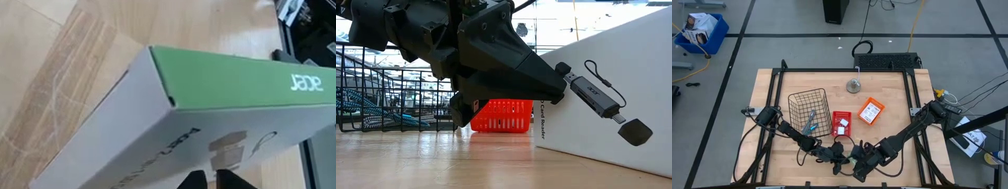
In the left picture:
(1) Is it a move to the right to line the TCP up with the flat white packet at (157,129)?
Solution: no
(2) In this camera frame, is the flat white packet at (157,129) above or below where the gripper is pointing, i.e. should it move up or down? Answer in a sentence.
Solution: In the camera picture, the vertical way to aim at the flat white packet at (157,129) is up.
